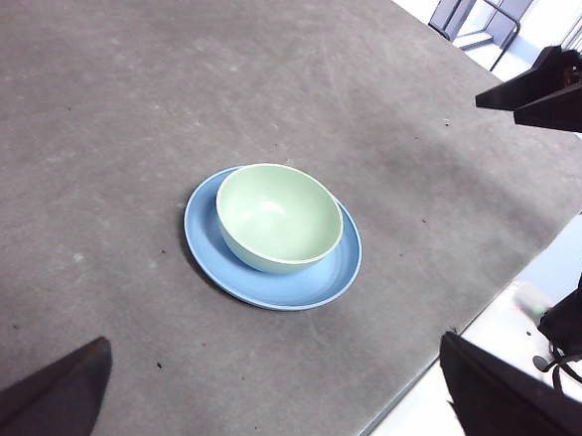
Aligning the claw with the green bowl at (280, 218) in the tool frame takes 0.2 cm to the right and 8.8 cm down.
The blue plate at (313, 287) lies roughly 35.1 cm from the fingertips.
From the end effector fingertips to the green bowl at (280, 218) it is 39.9 cm.
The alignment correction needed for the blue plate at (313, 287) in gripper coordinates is 3.6 cm to the right and 14.2 cm down.
